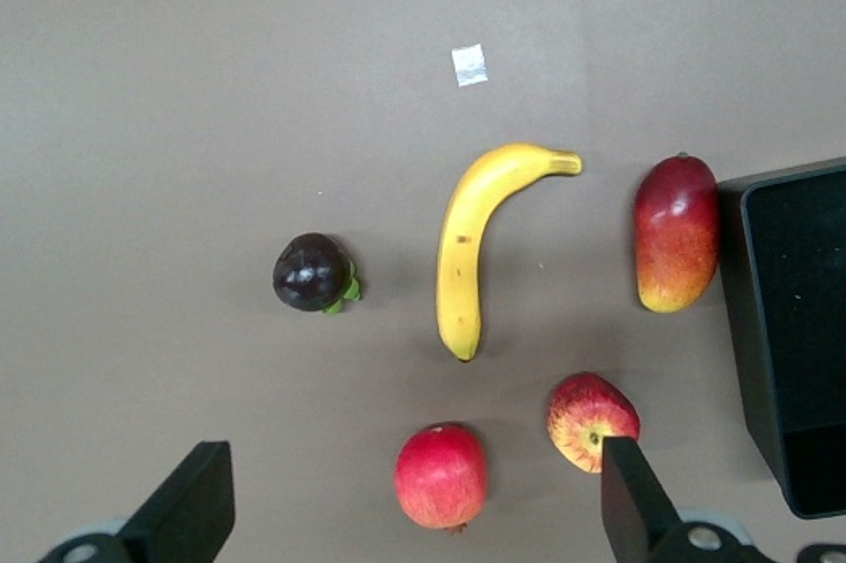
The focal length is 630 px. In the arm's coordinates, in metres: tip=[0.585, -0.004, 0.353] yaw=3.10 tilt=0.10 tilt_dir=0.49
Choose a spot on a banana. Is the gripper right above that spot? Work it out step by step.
Banana: at (472, 241)
Spot straight below the gripper: (483, 236)
Gap right in the picture ≈ -0.008 m
Gap up in the picture ≈ -0.001 m
Picture right, in the arm's axes = (cos(yaw), sin(yaw)) = (cos(3.10), sin(3.10)) = (-0.999, 0.042)
Picture up, in the arm's axes = (-sin(yaw), cos(yaw)) = (-0.042, -0.999)
Move = gap right * picture right + gap up * picture up = -0.008 * (-0.999, 0.042) + (-0.001) * (-0.042, -0.999) = (0.008, 0.001) m
Target = tip + move = (0.585, -0.004) + (0.008, 0.001) = (0.593, -0.003) m
Distance to move = sqrt(0.008^2 + 0.001^2) = 0.008 m
Lined up (within 0.02 m)? 0.008 < 0.02, so yes
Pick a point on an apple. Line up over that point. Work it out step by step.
Apple: at (588, 420)
Spot straight below the gripper: (483, 236)
Gap right in the picture ≈ 0.080 m
Gap up in the picture ≈ -0.134 m
Picture right, in the arm's axes = (cos(yaw), sin(yaw)) = (cos(3.10), sin(3.10)) = (-0.999, 0.042)
Picture up, in the arm's axes = (-sin(yaw), cos(yaw)) = (-0.042, -0.999)
Move = gap right * picture right + gap up * picture up = 0.080 * (-0.999, 0.042) + (-0.134) * (-0.042, -0.999) = (-0.074, 0.137) m
Target = tip + move = (0.585, -0.004) + (-0.074, 0.137) = (0.511, 0.133) m
Distance to move = sqrt((-0.074)^2 + 0.137^2) = 0.156 m
Lined up before the move (within 0.02 m)? 0.156 >= 0.02, so no
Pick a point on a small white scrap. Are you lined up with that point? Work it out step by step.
Small white scrap: at (469, 66)
Spot straight below the gripper: (483, 236)
Gap right in the picture ≈ -0.011 m
Gap up in the picture ≈ 0.135 m
Picture right, in the arm's axes = (cos(yaw), sin(yaw)) = (cos(3.10), sin(3.10)) = (-0.999, 0.042)
Picture up, in the arm's axes = (-sin(yaw), cos(yaw)) = (-0.042, -0.999)
Move = gap right * picture right + gap up * picture up = -0.011 * (-0.999, 0.042) + 0.135 * (-0.042, -0.999) = (0.005, -0.135) m
Target = tip + move = (0.585, -0.004) + (0.005, -0.135) = (0.590, -0.139) m
Distance to move = sqrt(0.005^2 + (-0.135)^2) = 0.135 m
Lined up (within 0.02 m)? 0.135 >= 0.02, so no
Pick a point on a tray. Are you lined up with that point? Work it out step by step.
Tray: at (754, 305)
Spot straight below the gripper: (483, 236)
Gap right in the picture ≈ 0.186 m
Gap up in the picture ≈ -0.036 m
Picture right, in the arm's axes = (cos(yaw), sin(yaw)) = (cos(3.10), sin(3.10)) = (-0.999, 0.042)
Picture up, in the arm's axes = (-sin(yaw), cos(yaw)) = (-0.042, -0.999)
Move = gap right * picture right + gap up * picture up = 0.186 * (-0.999, 0.042) + (-0.036) * (-0.042, -0.999) = (-0.184, 0.044) m
Target = tip + move = (0.585, -0.004) + (-0.184, 0.044) = (0.401, 0.040) m
Distance to move = sqrt((-0.184)^2 + 0.044^2) = 0.189 m
Lined up (within 0.02 m)? 0.189 >= 0.02, so no
